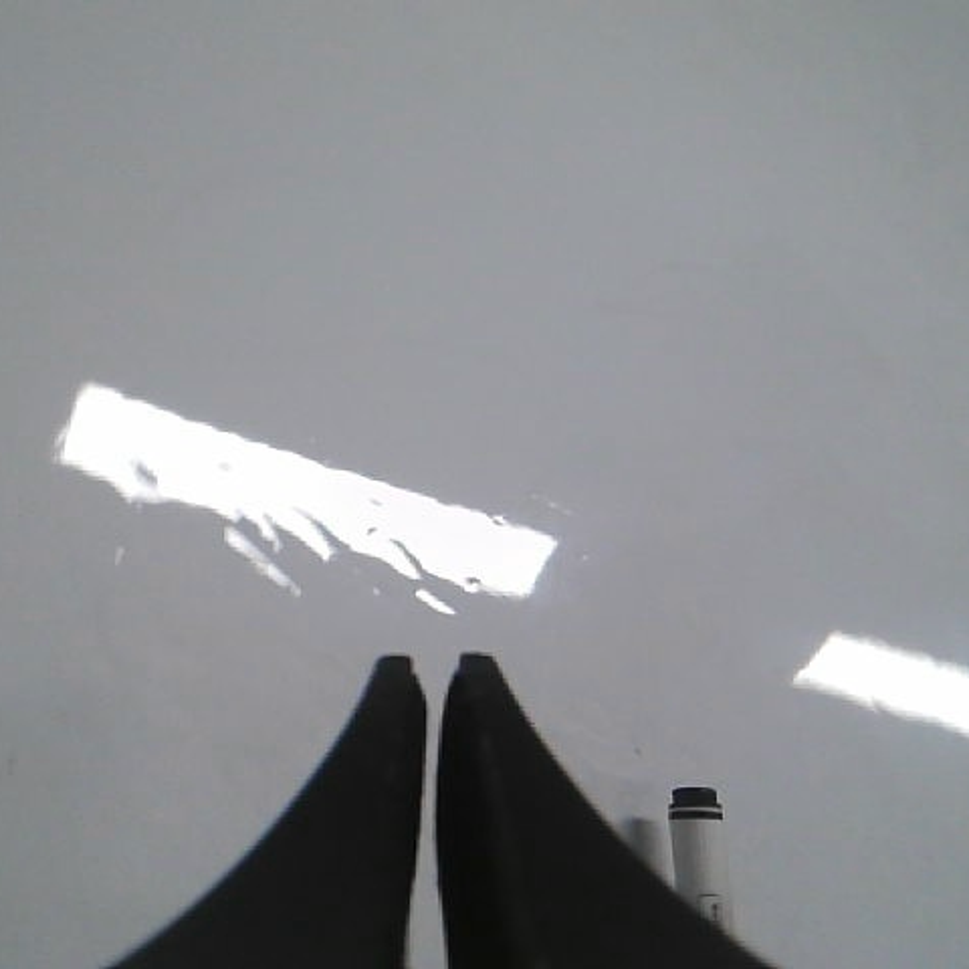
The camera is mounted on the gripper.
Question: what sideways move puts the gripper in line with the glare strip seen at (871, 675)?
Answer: right 6.4 in

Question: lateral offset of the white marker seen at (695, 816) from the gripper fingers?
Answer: right 2.9 in

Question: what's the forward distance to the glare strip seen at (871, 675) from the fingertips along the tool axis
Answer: 8.5 in

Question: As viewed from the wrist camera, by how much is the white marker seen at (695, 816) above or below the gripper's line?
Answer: down 5.0 in

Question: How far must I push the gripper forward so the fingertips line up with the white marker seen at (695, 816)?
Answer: 5.1 in

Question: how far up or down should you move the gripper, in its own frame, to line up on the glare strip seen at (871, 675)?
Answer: down 5.4 in

